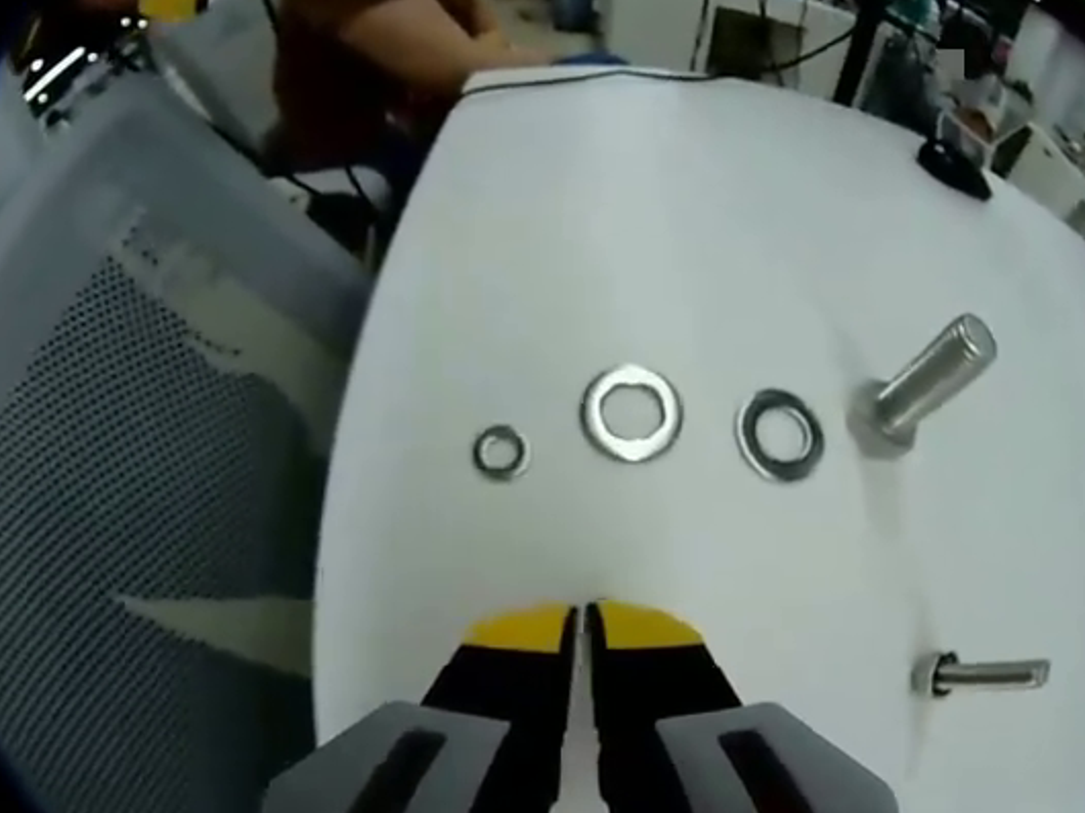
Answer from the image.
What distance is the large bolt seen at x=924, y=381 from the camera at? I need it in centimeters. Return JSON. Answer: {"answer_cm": 10.9}
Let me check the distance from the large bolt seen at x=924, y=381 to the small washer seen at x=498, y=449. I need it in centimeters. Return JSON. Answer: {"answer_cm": 14.9}
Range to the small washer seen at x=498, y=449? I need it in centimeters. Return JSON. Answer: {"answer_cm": 14.7}
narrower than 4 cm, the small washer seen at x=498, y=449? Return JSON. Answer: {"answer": true}
